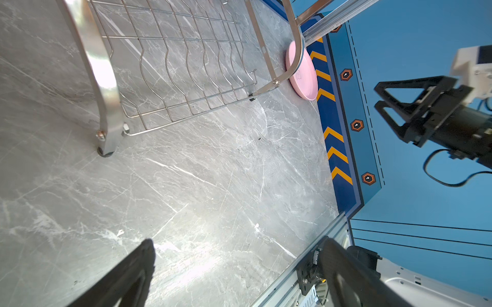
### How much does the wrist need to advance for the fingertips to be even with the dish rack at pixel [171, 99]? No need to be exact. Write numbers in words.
twenty-three centimetres

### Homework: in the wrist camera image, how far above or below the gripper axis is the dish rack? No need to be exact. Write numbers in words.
up three centimetres

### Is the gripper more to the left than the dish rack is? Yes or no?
no

